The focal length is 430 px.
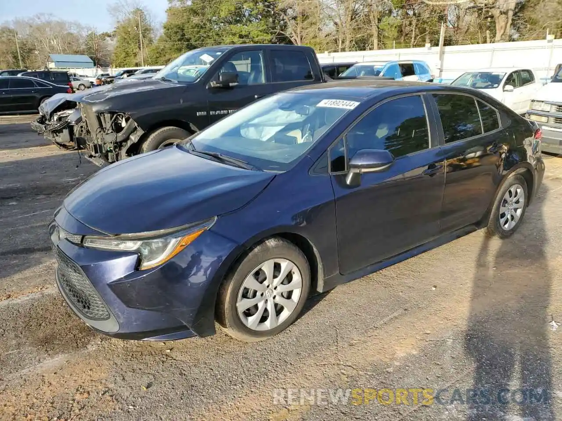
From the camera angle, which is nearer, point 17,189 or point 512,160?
point 512,160

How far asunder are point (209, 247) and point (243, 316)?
57 centimetres

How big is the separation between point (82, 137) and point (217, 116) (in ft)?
6.54

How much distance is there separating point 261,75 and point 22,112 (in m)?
13.9

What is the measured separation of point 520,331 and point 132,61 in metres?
76.4

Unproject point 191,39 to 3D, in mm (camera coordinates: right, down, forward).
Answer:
(-12156, -23153, 57750)

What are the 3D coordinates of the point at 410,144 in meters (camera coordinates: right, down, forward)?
(1.05, -0.54, 3.47)

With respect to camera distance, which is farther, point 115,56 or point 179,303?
point 115,56

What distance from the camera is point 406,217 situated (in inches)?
136

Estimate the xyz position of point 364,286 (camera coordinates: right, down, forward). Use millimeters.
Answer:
(708, 648, 3631)

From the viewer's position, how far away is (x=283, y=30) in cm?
4938

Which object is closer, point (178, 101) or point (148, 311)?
point (148, 311)

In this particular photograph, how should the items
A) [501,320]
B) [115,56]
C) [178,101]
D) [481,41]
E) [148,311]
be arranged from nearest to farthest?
[148,311] < [501,320] < [178,101] < [481,41] < [115,56]

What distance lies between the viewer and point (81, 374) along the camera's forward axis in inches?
102

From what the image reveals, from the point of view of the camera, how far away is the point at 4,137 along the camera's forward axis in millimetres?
11789

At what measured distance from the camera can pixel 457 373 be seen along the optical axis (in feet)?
8.52

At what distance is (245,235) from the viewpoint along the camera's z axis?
256cm

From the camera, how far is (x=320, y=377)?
2568 millimetres

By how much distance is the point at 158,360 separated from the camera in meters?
2.73

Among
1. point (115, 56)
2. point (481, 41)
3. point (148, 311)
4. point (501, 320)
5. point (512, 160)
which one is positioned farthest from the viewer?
point (115, 56)

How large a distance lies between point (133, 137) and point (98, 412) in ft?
14.1

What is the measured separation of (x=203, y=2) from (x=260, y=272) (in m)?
59.9

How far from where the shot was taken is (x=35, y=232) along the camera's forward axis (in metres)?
4.70
